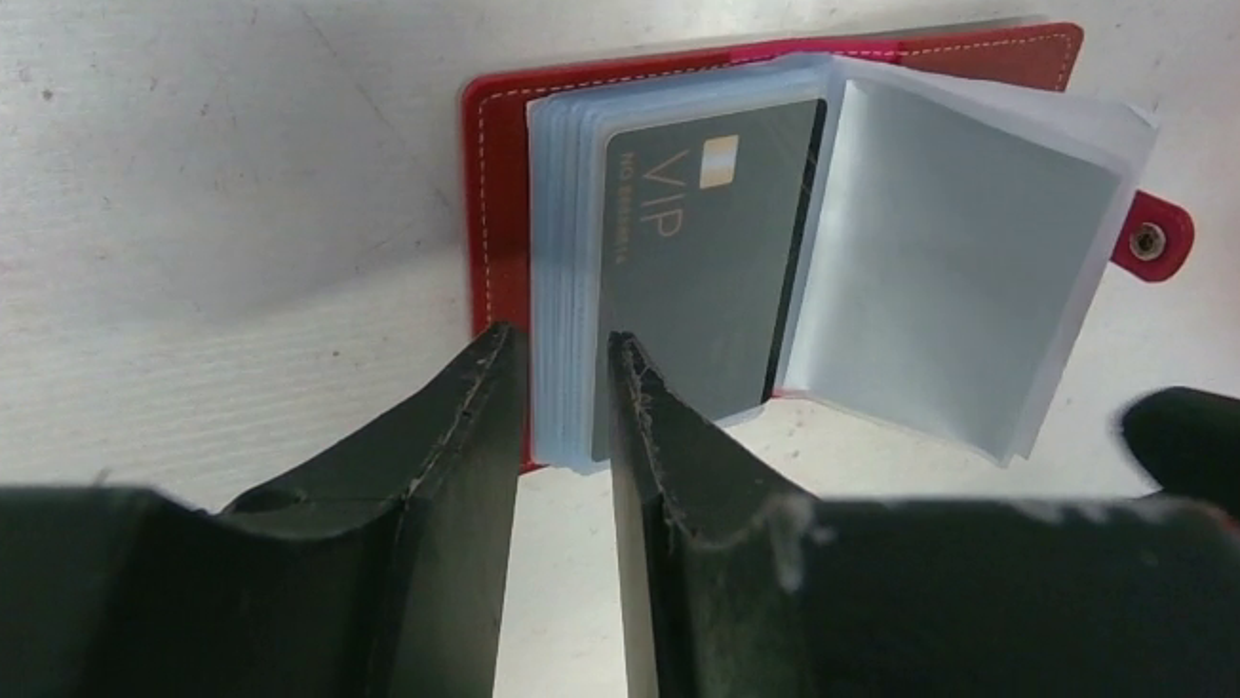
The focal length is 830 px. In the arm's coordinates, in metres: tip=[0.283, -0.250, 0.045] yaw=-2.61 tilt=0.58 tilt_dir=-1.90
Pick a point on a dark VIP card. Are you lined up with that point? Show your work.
Dark VIP card: at (710, 175)
Where the gripper would land: (503, 267)
Error right in the picture ≈ 0.041 m
Error up in the picture ≈ 0.019 m
Picture right, in the arm's axes = (cos(yaw), sin(yaw)) = (cos(-2.61), sin(-2.61)) = (-0.862, -0.507)
Picture up, in the arm's axes = (-sin(yaw), cos(yaw)) = (0.507, -0.862)
Move = error right × picture right + error up × picture up = 0.041 × (-0.862, -0.507) + 0.019 × (0.507, -0.862) = (-0.026, -0.037) m
New position = tip + move = (0.283, -0.250) + (-0.026, -0.037) = (0.257, -0.287) m
Distance to move = √((-0.026)² + (-0.037)²) = 0.045 m
Lined up (within 0.02 m)? 0.045 ≥ 0.02, so no
